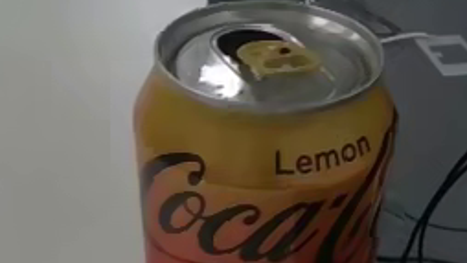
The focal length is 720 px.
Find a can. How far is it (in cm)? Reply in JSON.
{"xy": [265, 168], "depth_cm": 15.5}
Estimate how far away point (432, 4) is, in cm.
223.7
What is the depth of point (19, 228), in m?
0.300
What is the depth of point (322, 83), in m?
0.164
